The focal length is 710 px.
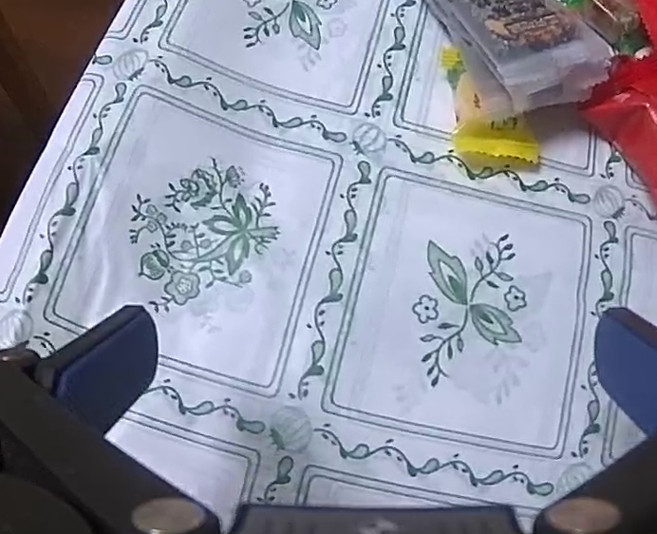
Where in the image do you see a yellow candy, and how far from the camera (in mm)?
(492, 141), 236 mm

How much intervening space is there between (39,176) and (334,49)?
4.55 inches

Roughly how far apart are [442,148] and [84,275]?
5.00 inches

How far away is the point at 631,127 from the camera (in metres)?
0.230

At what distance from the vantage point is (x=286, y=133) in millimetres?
239

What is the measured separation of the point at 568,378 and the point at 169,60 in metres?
0.172

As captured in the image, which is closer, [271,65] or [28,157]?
[271,65]

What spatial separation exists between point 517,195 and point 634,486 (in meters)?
0.179

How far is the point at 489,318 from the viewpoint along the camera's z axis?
0.723 feet

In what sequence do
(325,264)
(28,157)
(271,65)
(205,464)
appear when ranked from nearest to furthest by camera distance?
(205,464), (325,264), (271,65), (28,157)

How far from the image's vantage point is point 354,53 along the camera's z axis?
252mm

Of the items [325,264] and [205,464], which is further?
[325,264]

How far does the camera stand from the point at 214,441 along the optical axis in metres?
0.205

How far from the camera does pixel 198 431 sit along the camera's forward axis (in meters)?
0.206

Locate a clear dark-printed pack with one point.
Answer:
(506, 22)

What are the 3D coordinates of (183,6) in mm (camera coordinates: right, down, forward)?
(-55, -94, 245)

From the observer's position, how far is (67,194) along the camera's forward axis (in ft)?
0.709

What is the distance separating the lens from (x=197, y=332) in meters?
0.215

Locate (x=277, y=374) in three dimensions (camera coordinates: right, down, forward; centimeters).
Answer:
(-1.5, 3.3, 21.2)
